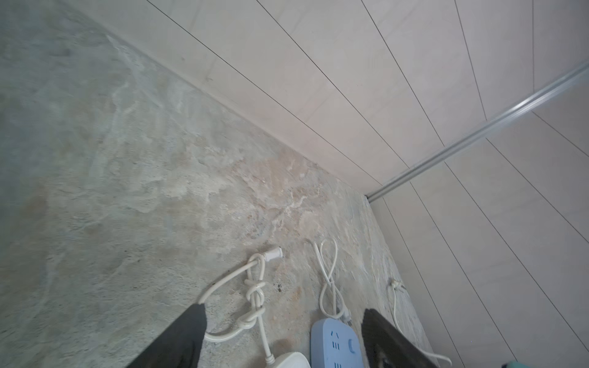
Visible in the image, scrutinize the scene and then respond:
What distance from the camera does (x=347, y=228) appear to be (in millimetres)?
624

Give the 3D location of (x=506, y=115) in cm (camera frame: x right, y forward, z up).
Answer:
(74.5, 68.9, 25.4)

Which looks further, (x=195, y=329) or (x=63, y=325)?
(x=63, y=325)

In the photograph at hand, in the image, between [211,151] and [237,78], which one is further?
[237,78]

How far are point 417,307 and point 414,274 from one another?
103 mm

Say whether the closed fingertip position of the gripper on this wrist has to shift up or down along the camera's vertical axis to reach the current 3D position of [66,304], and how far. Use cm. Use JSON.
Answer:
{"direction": "down", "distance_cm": 3.5}

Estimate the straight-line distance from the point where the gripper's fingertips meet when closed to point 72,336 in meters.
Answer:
0.197

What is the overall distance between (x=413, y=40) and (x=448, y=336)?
806 mm

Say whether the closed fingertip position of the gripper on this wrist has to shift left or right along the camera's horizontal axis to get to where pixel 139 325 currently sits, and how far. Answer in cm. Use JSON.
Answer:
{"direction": "left", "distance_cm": 14.0}

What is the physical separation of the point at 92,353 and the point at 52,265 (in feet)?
0.263

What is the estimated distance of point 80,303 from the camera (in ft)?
0.590

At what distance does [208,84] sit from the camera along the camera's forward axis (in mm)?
481

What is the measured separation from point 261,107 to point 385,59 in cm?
32.4

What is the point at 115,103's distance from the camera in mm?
298

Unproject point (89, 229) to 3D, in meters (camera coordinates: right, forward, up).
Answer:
(-0.199, 0.210, -0.031)

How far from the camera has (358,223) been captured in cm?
69.8

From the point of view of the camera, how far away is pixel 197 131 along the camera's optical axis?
38.5 centimetres

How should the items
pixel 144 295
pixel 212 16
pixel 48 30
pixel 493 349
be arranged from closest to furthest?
pixel 144 295 < pixel 48 30 < pixel 212 16 < pixel 493 349

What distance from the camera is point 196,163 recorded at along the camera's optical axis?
34.6 centimetres

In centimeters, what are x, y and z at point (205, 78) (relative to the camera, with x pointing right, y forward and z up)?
(-18.2, 47.1, 25.0)

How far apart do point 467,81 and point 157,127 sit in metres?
0.791

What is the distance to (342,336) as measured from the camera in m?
0.340

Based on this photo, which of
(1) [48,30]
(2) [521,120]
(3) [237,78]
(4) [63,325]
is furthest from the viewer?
(2) [521,120]

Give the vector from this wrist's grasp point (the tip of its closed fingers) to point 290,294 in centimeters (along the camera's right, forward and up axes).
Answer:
(1.1, 25.4, -10.5)

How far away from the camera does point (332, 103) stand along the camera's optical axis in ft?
1.880

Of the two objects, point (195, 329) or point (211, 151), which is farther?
point (211, 151)

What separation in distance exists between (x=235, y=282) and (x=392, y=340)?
25.2 cm
